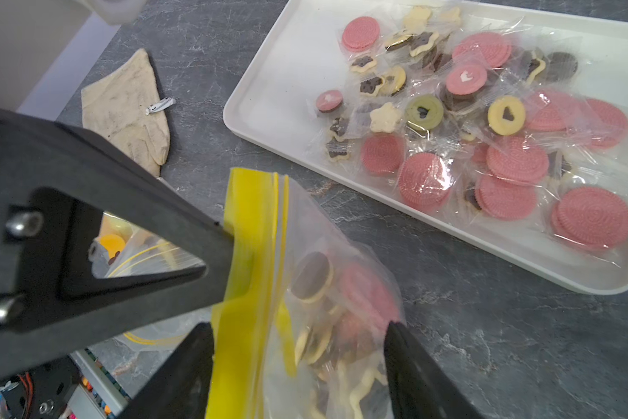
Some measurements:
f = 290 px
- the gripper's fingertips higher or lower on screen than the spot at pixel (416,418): higher
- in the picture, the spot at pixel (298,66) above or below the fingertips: above
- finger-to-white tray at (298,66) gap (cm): 33.0
